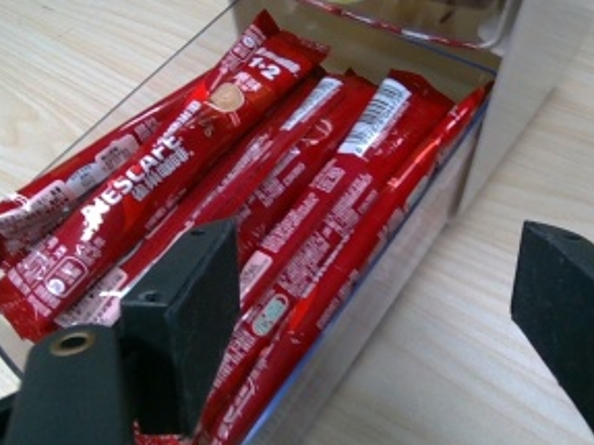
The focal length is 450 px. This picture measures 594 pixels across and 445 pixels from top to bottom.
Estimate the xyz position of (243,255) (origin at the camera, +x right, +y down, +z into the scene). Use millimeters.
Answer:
(-17, 11, 147)

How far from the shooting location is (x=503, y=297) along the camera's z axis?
0.194 meters

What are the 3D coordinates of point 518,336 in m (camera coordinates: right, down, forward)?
(0.093, 0.048, 0.183)

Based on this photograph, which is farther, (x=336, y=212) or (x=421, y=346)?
(x=421, y=346)

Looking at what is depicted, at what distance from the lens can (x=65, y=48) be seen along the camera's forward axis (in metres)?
0.336

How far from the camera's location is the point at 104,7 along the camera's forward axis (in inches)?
14.41

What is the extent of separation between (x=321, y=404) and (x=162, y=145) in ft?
0.361

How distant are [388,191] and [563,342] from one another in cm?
7.1

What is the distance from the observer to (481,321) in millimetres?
188

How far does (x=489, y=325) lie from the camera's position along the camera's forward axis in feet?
0.613

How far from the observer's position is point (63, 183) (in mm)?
162

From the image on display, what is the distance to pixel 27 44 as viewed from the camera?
0.344 m

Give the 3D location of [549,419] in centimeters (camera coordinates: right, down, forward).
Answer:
(9.6, 7.5, 16.4)

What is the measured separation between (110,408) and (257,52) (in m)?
0.160

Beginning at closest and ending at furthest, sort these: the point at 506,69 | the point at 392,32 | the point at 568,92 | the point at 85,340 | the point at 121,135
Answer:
the point at 85,340 < the point at 506,69 < the point at 392,32 < the point at 121,135 < the point at 568,92

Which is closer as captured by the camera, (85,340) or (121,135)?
(85,340)

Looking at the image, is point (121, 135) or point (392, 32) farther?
point (121, 135)

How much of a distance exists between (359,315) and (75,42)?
0.310m

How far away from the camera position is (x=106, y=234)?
0.493 ft

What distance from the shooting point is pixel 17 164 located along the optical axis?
0.884ft

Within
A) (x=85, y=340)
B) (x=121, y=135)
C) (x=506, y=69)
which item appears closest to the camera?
(x=85, y=340)

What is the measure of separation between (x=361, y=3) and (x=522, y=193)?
138mm

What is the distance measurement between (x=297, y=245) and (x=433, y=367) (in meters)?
0.086
